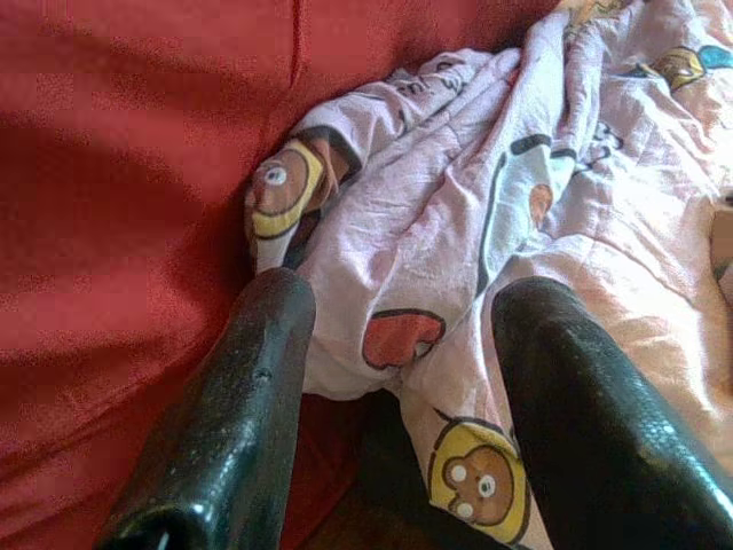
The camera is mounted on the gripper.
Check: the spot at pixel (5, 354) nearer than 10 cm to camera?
nope
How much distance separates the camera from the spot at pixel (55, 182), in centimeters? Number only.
13.9
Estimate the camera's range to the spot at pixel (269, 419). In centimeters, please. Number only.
6.2
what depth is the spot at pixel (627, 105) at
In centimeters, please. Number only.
46.8
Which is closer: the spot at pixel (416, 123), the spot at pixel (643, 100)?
spot at pixel (416, 123)
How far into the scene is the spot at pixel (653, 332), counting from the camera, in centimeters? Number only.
29.3
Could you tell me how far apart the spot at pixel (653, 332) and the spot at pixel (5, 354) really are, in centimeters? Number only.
33.8
